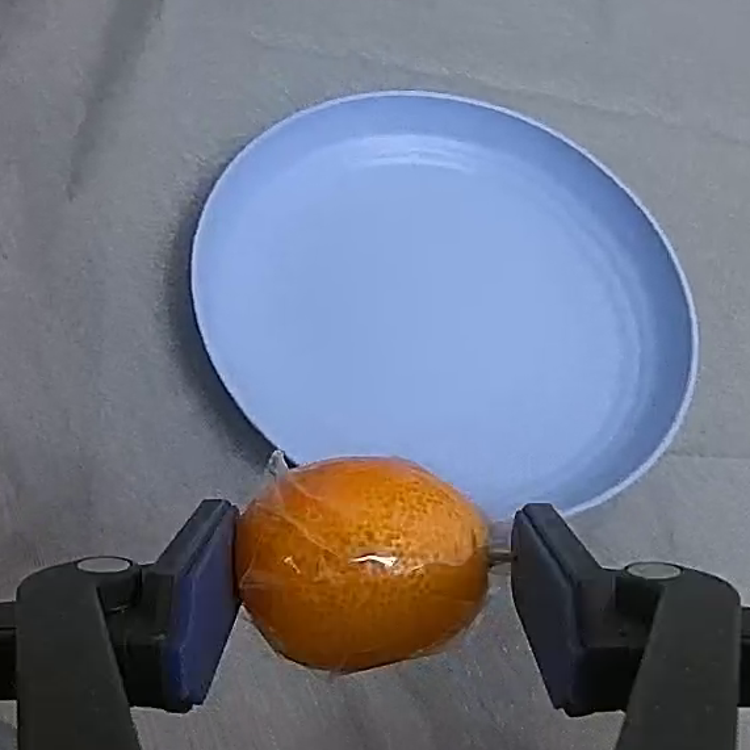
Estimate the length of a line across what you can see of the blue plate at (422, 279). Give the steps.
Real size ≈ 20.0 cm
Edges: (197, 227), (695, 370)
Size in the image = √((695 − 197)² + (370 − 227)²) = 518 px
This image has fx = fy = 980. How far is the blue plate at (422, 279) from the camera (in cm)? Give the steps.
Depth = focal length × real size / size in the image = 980 × 20.0 / 518 = 37.8 cm
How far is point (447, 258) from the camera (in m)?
0.398
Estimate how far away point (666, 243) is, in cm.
39.8
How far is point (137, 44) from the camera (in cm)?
40.7
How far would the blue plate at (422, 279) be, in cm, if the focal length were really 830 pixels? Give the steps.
Depth = focal length × real size / size in the image = 830 × 20.0 / 518 = 32.0 cm
